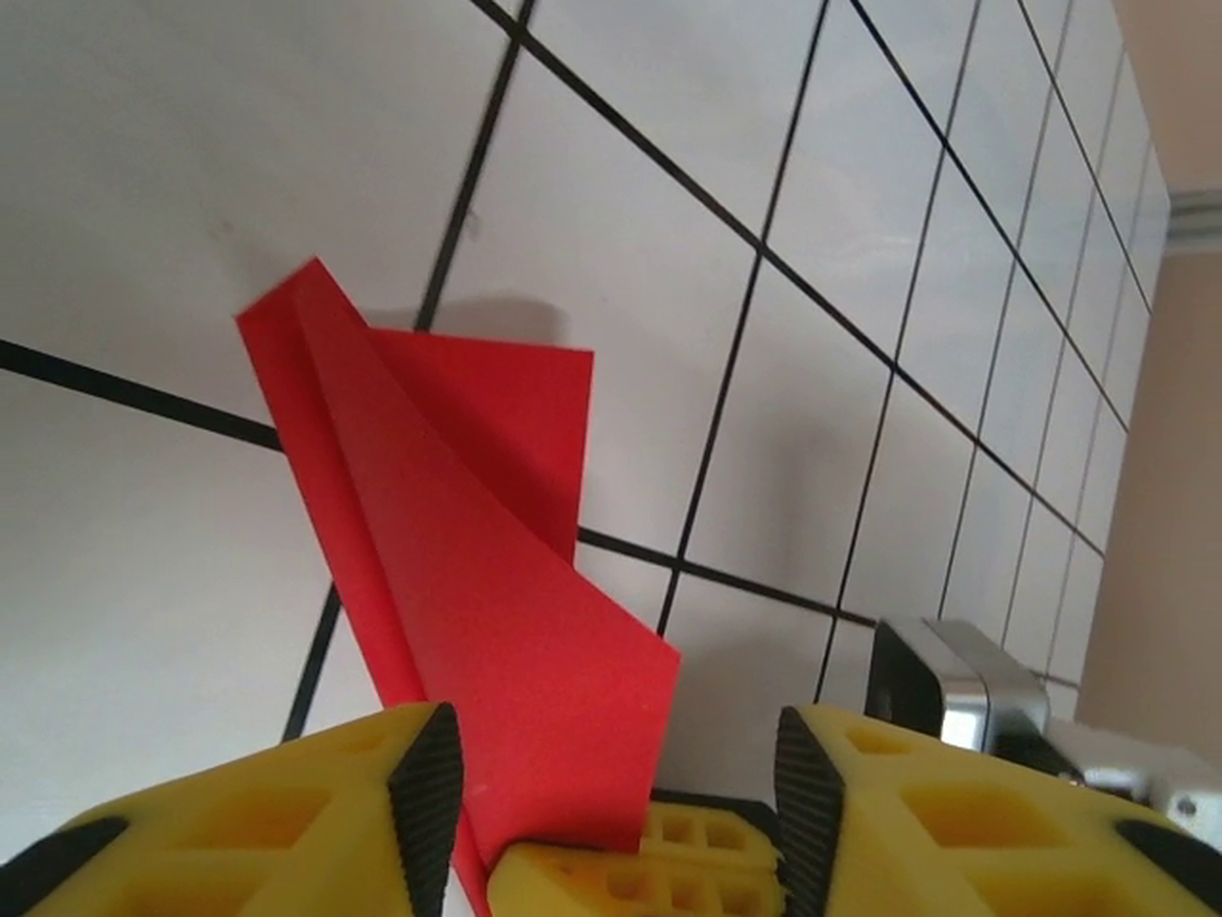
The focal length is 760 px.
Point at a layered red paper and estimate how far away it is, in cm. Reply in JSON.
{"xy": [434, 447], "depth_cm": 14.5}
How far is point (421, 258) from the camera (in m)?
0.153
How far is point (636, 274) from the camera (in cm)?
19.6
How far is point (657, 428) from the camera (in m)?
0.208
